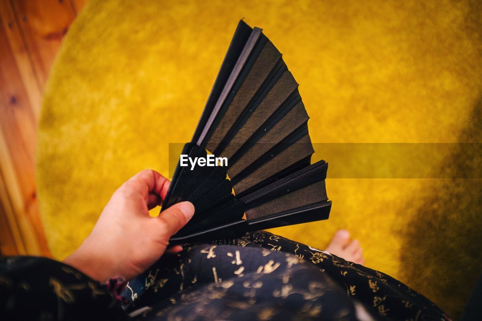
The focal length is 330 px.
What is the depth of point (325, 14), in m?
0.450
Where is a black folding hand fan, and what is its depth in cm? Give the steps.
Position in the image: (250, 149)
Endpoints: (240, 235), (261, 32)
Span in pixels = √((261 - 240)² + (235 - 32)²) = 204 px
Real span ≈ 19.0 cm
Depth = focal length · real span / span in pixels = 330 · 19.0 / 204 = 30.7 cm
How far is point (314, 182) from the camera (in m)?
0.332
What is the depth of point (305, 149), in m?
0.327
